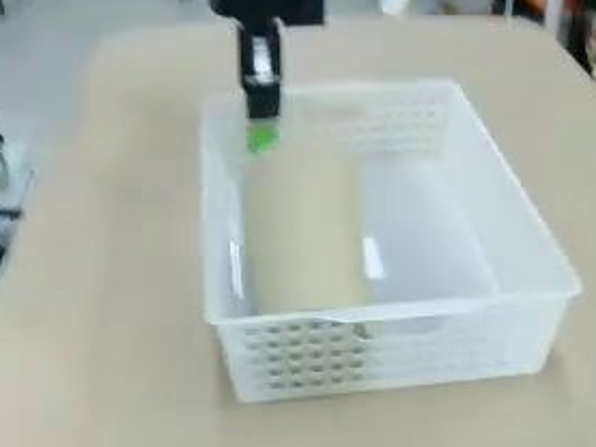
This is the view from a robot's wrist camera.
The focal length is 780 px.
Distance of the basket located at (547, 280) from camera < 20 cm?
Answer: no
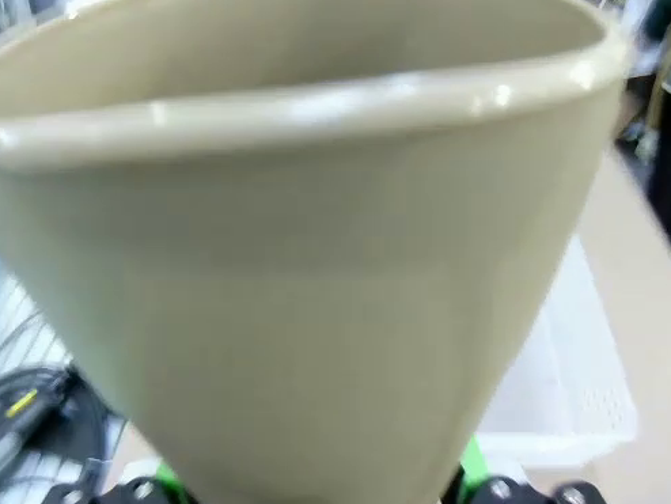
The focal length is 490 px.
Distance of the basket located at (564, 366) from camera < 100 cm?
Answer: yes
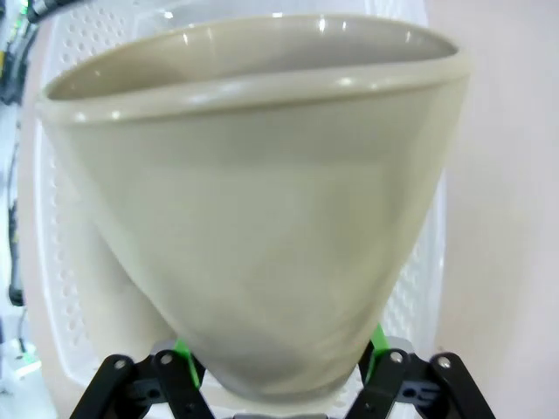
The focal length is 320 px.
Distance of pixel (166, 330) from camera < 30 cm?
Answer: yes
